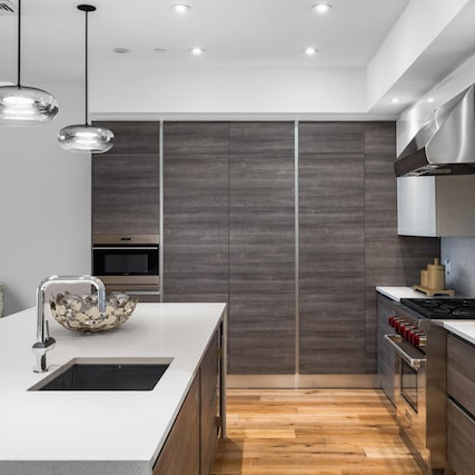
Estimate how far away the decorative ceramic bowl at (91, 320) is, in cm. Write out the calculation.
Edge pixels: (49, 307), (135, 308)
Real span ≈ 38.6 cm
Span in pixels = √((135 − 49)² + (308 − 307)²) = 86 px
Focal length ≈ 600 px
Depth = focal length × real span ÷ span in pixels = 600 × 38.6 ÷ 86 = 269.3 cm
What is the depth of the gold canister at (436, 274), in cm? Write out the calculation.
Edge pixels: (435, 258), (435, 290)
Real span ≈ 24.9 cm
Span in pixels = 290 − 258 = 32 px
Depth = focal length × real span ÷ span in pixels = 600 × 24.9 ÷ 32 = 466.9 cm
